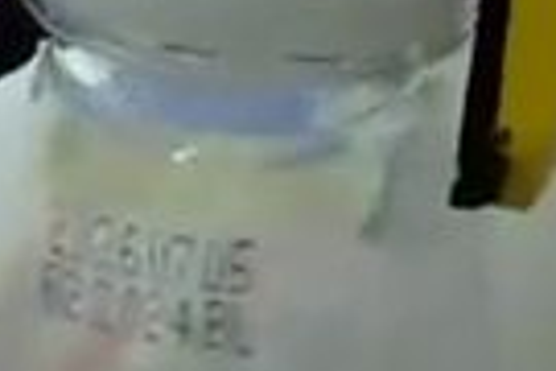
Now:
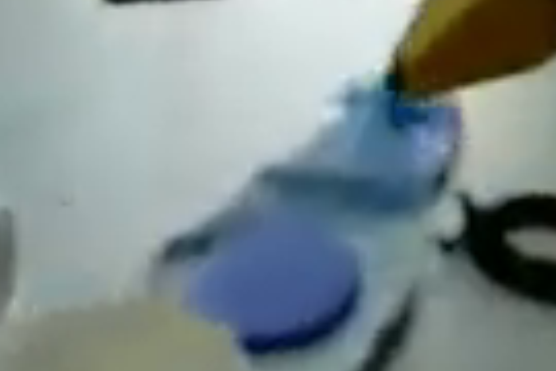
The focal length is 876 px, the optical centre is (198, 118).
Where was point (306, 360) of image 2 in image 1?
hidden
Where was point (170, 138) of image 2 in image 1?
out of view
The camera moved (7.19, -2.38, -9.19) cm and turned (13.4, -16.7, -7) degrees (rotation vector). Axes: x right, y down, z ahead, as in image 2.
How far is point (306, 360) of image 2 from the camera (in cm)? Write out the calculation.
Match in image 1: hidden, so can't triangulate
Estimated depth ~ 37.5 cm
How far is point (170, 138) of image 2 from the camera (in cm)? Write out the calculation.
Match in image 1: out of view, so can't triangulate
Estimated depth ~ 62.4 cm
